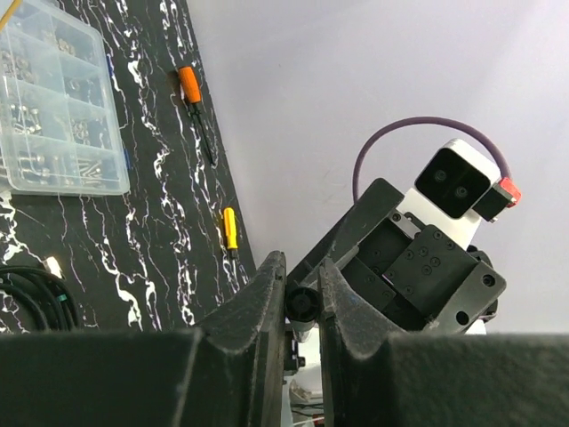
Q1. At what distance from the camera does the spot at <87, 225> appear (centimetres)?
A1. 45.3

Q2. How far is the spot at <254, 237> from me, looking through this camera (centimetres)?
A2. 87.7

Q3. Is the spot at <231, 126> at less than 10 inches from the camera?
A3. no

